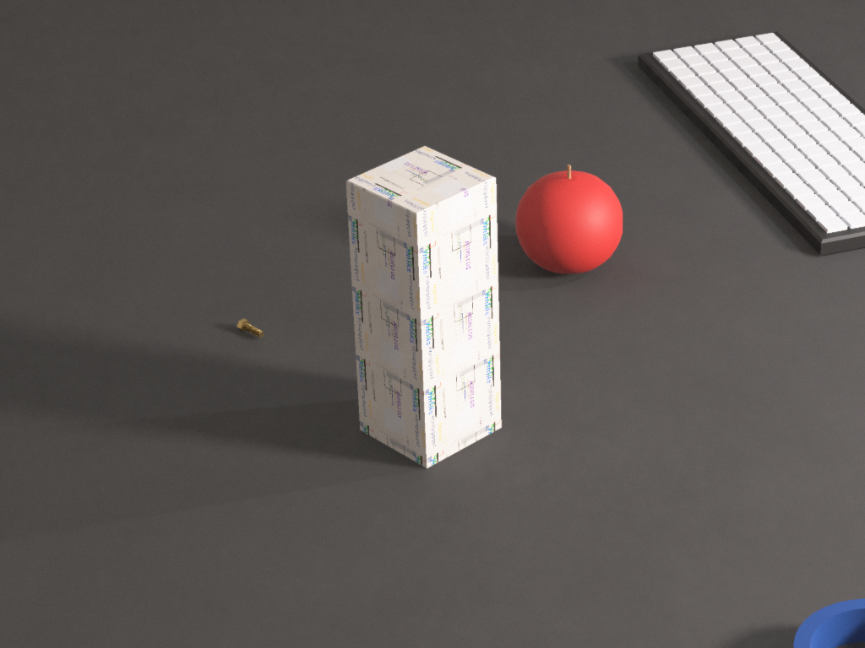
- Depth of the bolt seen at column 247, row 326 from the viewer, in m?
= 1.71
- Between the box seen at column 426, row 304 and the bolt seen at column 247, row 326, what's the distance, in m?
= 0.25
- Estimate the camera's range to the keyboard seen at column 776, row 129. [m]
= 1.94
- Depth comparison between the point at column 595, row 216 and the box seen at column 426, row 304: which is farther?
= point at column 595, row 216
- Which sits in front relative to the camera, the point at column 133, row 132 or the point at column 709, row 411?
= point at column 709, row 411
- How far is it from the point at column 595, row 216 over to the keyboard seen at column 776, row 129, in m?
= 0.27
